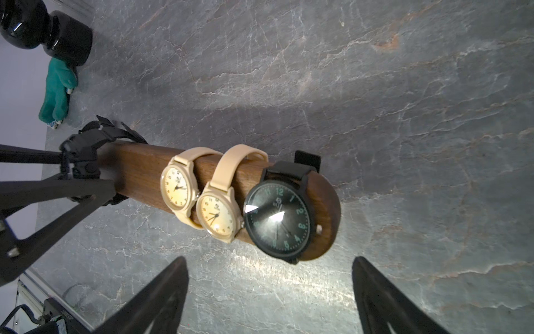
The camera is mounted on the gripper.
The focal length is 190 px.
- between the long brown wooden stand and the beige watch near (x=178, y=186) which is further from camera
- The long brown wooden stand
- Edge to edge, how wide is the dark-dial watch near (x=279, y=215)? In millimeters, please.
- 39 millimeters
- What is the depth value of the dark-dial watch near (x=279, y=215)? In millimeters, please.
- 99 millimeters
